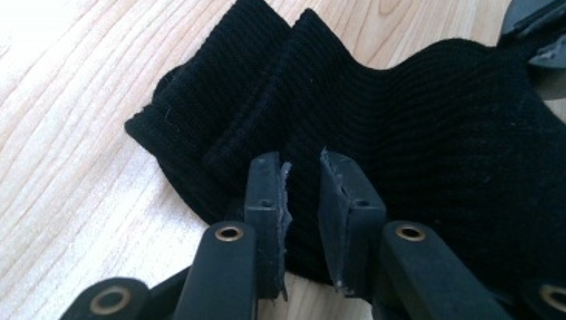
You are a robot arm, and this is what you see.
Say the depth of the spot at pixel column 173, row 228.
roughly 10.9 centimetres

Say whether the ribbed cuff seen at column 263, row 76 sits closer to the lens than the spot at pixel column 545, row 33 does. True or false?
false

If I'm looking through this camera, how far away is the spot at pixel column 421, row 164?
roughly 8.6 centimetres

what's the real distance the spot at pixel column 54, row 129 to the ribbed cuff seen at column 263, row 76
roughly 8.1 centimetres

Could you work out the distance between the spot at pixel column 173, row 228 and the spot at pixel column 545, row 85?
roughly 10.7 centimetres

